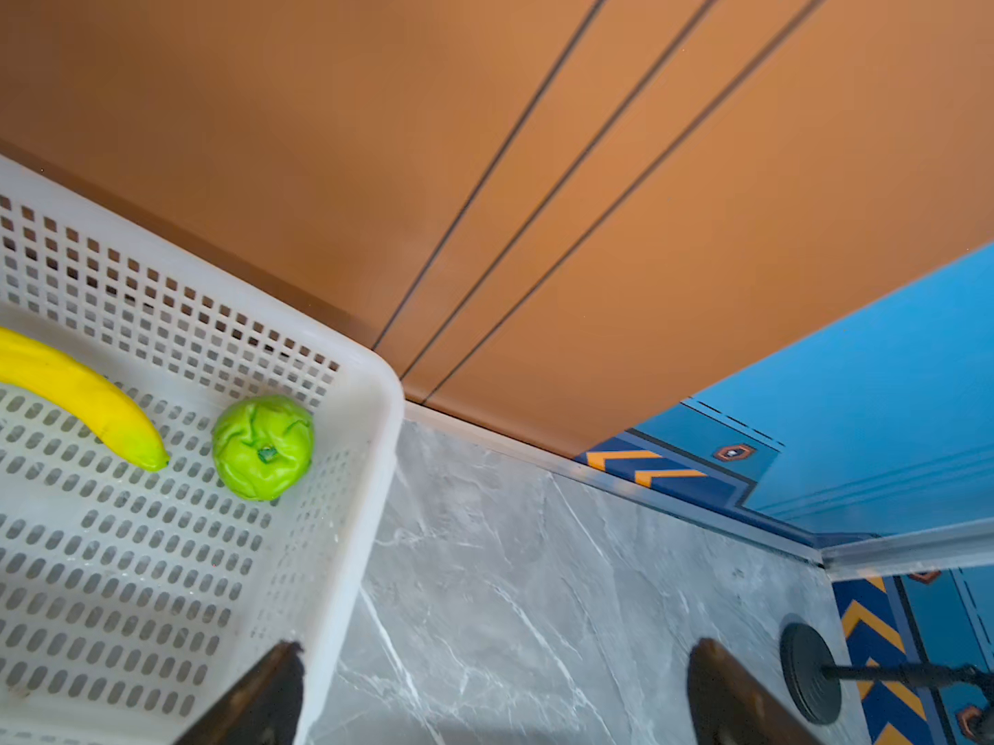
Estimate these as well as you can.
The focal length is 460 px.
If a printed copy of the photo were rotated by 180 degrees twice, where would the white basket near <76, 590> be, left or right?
Left

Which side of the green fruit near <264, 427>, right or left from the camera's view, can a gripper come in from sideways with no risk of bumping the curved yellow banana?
Right

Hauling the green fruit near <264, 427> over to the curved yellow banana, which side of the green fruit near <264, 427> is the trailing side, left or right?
Right

